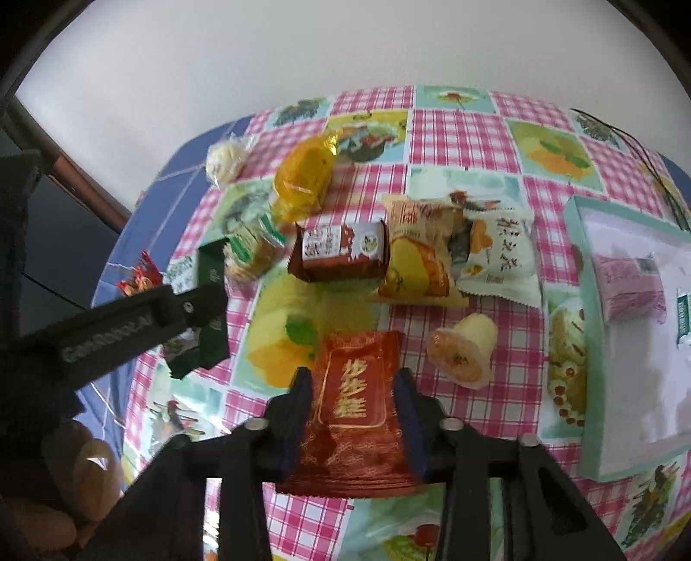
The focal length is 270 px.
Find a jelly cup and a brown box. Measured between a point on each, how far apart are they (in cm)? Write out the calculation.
Jelly cup: at (464, 350), depth ≈ 13.7 cm
Brown box: at (341, 253), depth ≈ 19.4 cm
Offset in the image plane ≈ 9.4 cm
Depth offset = 19.4 - 13.7 = 5.7 cm
Distance = √(offset in the image plane² + depth offset²) = √(9.4² + 5.7²) = 11.0 cm
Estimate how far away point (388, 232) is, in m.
0.197
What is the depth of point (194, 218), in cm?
31.4
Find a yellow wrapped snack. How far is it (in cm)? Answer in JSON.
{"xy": [307, 177], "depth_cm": 22.1}
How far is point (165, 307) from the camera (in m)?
0.069
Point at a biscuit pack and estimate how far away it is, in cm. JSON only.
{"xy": [252, 252], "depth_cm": 22.1}
